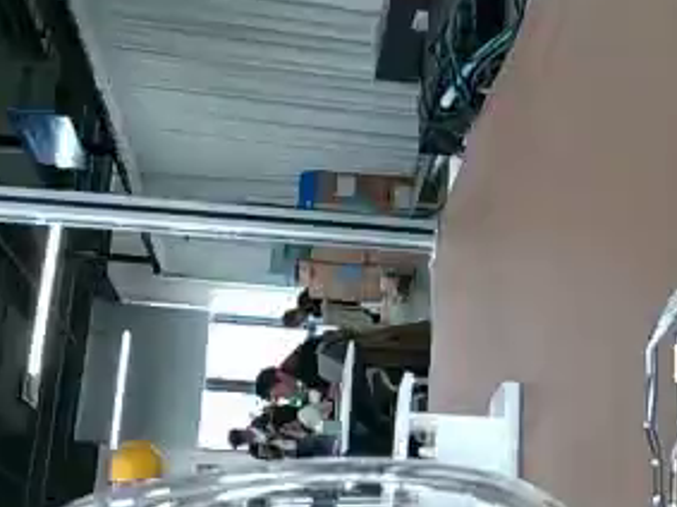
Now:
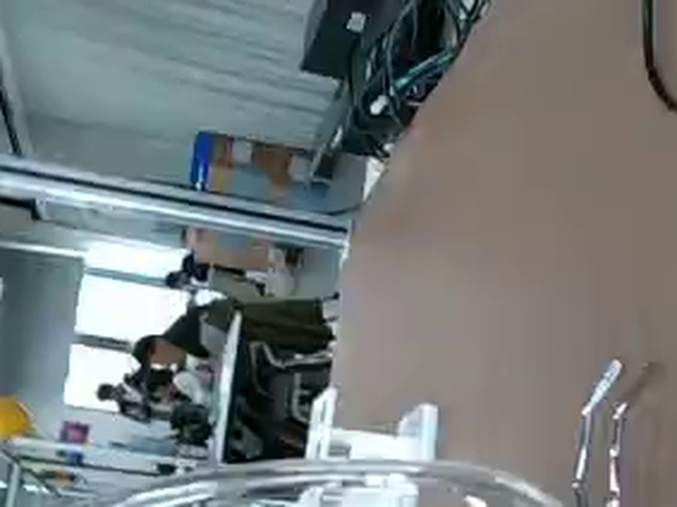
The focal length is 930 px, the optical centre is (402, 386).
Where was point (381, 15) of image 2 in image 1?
[442, 7]
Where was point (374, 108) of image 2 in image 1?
[444, 101]
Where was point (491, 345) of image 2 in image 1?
[565, 308]
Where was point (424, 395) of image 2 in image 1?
[509, 375]
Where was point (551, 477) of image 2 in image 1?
[621, 428]
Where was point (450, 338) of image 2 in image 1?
[529, 311]
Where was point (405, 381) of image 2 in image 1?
[493, 365]
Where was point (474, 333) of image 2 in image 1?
[550, 301]
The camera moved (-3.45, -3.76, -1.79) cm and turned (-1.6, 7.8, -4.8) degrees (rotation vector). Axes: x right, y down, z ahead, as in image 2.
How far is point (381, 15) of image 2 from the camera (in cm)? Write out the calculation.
Same point in image 1: (442, 7)
Lens distortion: small
With the camera's turn undone = (442, 7) rotated by (1.6, -7.8, 4.8) degrees = (348, -25)
Disparity in y = -25 - 15 = -40 px
Pixels from centre = -25 - 386 = -411 px
Depth = (focal length * move down - pixels from centre * move ahead) / disparity = (930 * (-3.76) - (-411) * (-1.79)) / (-40) = (-3496.8 - 735.69) / (-40) = -4232.49 / (-40) = 105.8 cm
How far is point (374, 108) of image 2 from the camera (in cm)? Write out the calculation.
Same point in image 1: (444, 101)
Lens distortion: small
With the camera's turn undone = (444, 101) rotated by (1.6, -7.8, 4.8) degrees = (342, 71)
Disparity in y = 71 - 108 = -37 px
Pixels from centre = 71 - 386 = -315 px
Depth = (focal length * move down - pixels from centre * move ahead) / disparity = (930 * (-3.76) - (-315) * (-1.79)) / (-37) = (-3496.8 - 563.85) / (-37) = -4060.65 / (-37) = 109.7 cm
